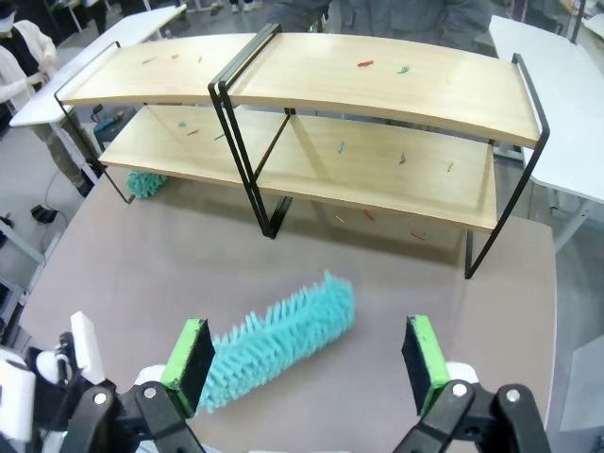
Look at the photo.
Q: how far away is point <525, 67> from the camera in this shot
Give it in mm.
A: 377 mm.
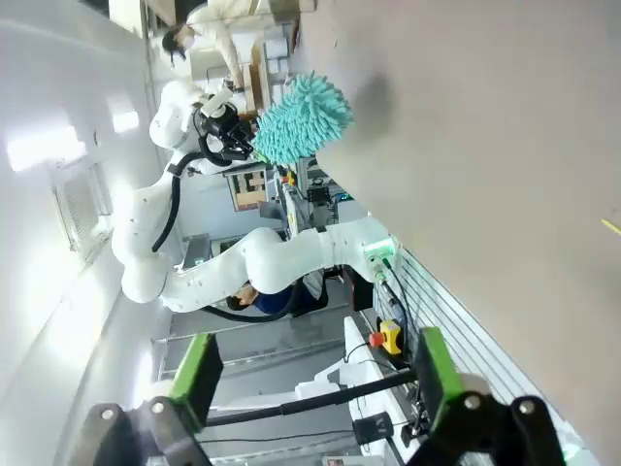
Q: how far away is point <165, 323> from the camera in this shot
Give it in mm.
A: 4222 mm.
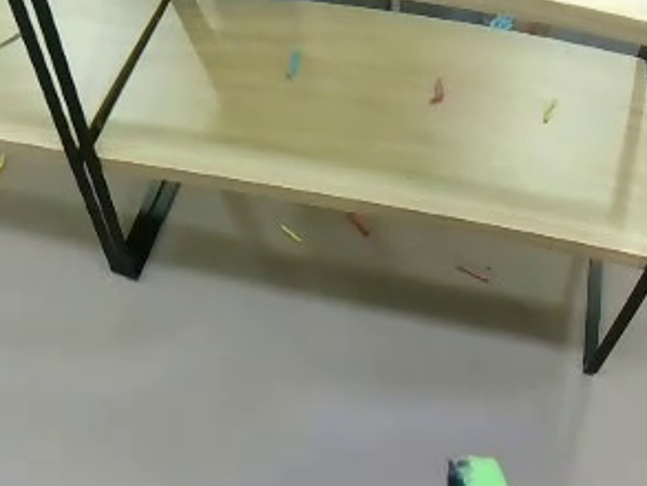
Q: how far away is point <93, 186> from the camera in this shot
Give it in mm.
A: 570 mm.
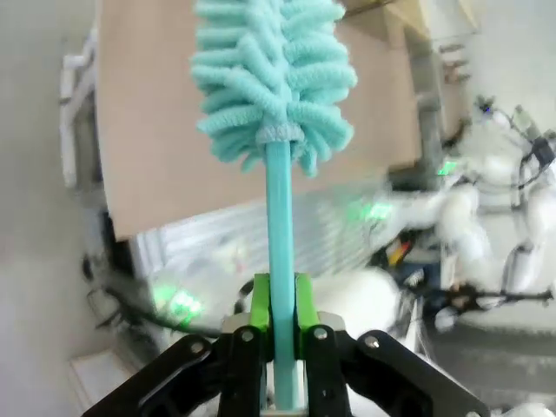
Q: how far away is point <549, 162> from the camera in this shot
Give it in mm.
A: 601 mm.
